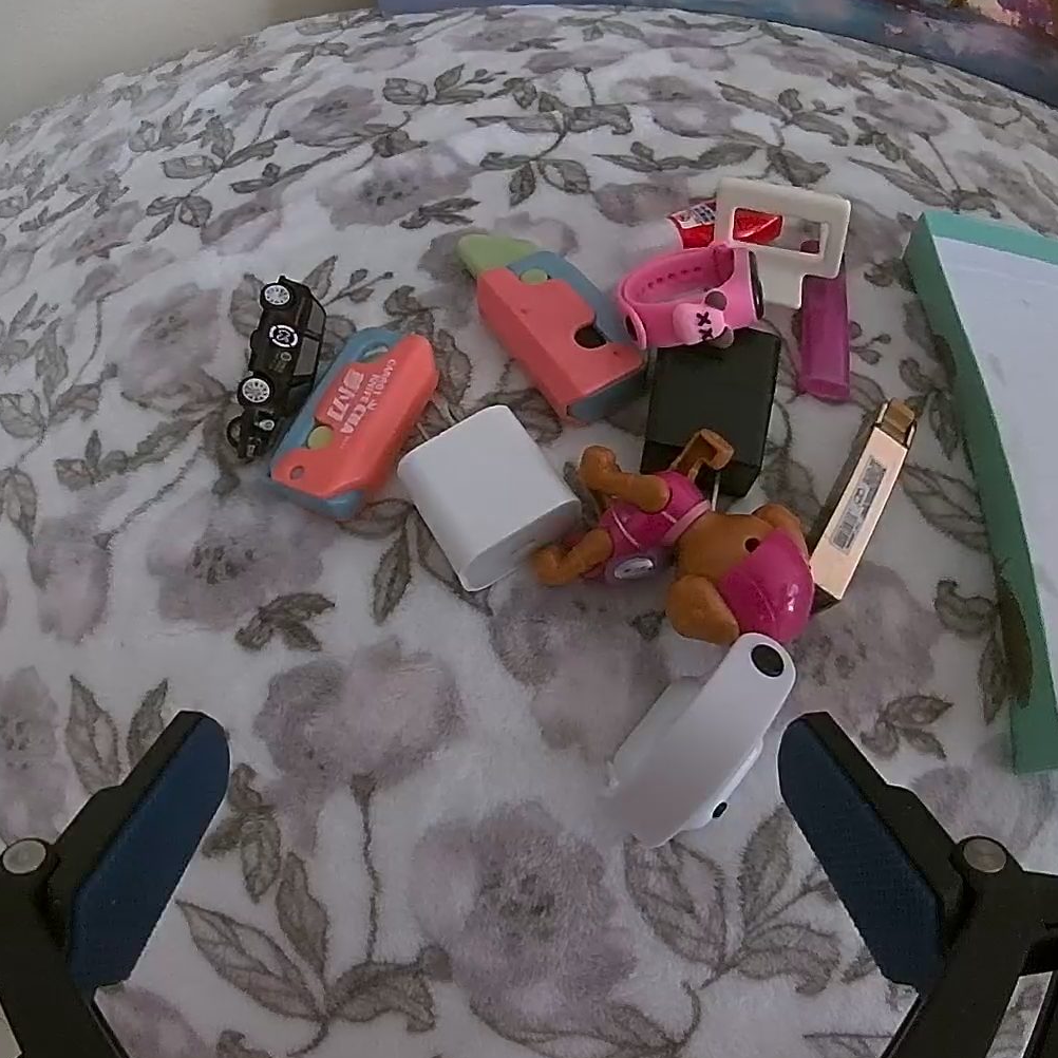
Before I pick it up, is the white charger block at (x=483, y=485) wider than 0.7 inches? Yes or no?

yes

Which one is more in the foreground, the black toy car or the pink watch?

pink watch

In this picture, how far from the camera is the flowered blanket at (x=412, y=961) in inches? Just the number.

6.4

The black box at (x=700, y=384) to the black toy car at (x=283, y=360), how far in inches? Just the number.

5.7

